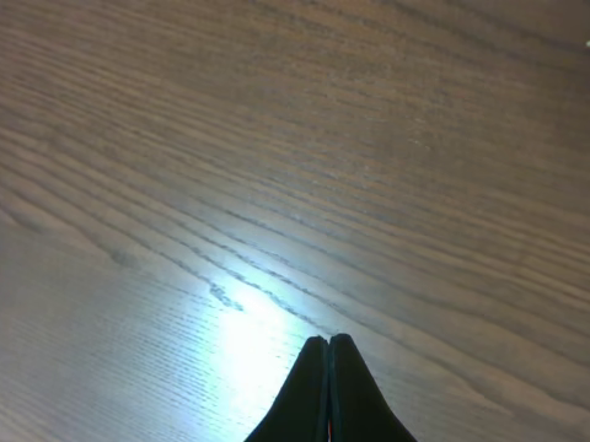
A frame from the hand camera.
distance from camera to the spot at (513,57)? Tell me briefly. -> Estimated at 207 millimeters.
Of the spot at (16,152) and the spot at (252,138), which lies nearer to the camera? Tell me briefly. -> The spot at (252,138), it seems.
how far away is the spot at (112,295) from the camera in this shot
Tell me briefly. -> 304 millimeters from the camera.
Quick one: depth of the spot at (585,87)? Answer in a sentence. -> The camera is 199 millimeters from the spot at (585,87).
Could you estimate how far the spot at (189,208) is from the camera? Tell me briefly. -> Maybe 276 millimeters.
How far is the spot at (232,44) located from the spot at (513,57)? Tell me briefly. -> Roughly 164 millimeters in a straight line.
